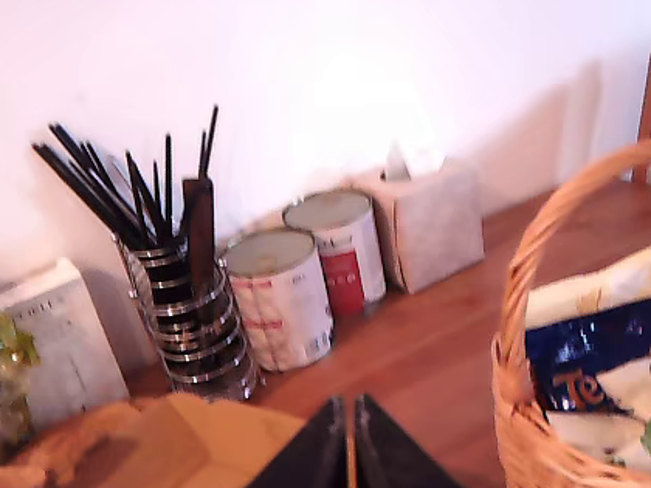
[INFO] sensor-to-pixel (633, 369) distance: 43.6 centimetres
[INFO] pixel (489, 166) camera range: 91.3 centimetres
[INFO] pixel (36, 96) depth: 63.4 centimetres
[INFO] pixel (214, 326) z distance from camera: 65.5 centimetres
